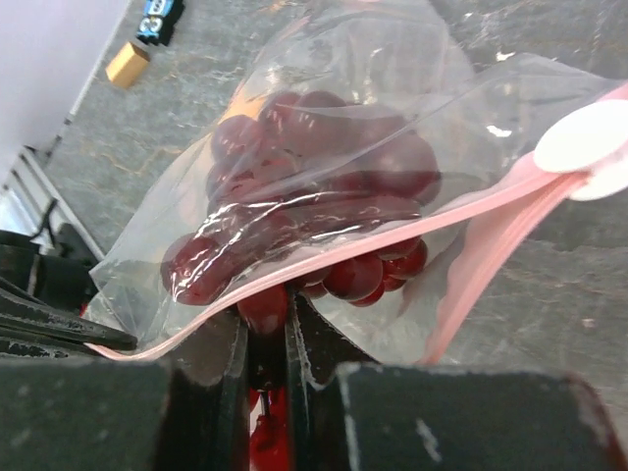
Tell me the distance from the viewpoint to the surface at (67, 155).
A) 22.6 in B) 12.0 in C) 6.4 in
A)
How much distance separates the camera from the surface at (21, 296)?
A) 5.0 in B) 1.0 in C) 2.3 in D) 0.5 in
A)
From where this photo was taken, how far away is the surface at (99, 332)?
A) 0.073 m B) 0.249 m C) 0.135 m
C)
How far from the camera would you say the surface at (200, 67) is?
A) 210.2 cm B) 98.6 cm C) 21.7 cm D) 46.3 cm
D)
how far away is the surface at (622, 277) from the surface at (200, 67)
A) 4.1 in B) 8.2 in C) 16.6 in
C)
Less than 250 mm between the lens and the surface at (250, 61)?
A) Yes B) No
B)
